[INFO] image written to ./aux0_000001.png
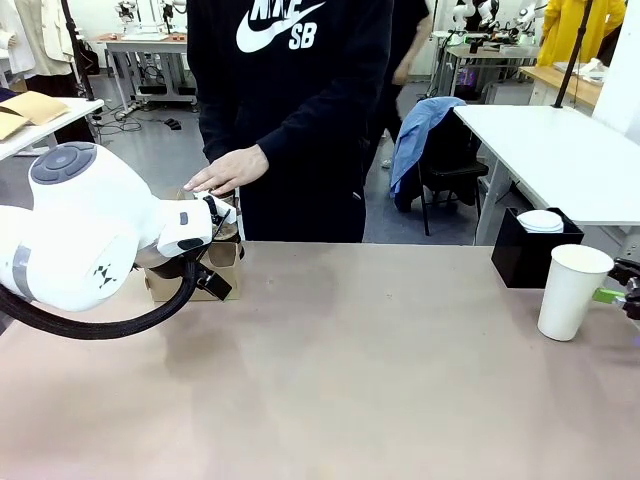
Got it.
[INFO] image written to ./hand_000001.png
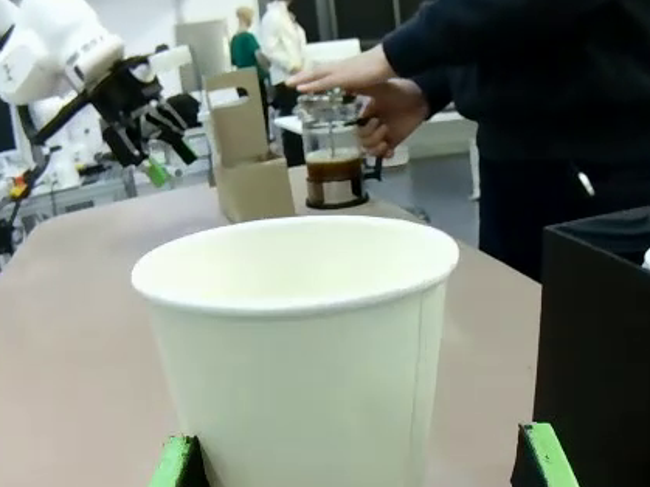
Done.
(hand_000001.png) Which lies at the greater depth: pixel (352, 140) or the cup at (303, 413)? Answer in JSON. {"estimate": "pixel (352, 140)"}
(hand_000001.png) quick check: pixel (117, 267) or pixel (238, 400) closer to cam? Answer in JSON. {"estimate": "pixel (238, 400)"}
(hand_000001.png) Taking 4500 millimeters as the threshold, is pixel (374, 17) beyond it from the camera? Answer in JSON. {"estimate": true}
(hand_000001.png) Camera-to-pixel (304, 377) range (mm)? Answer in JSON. {"estimate_mm": 111}
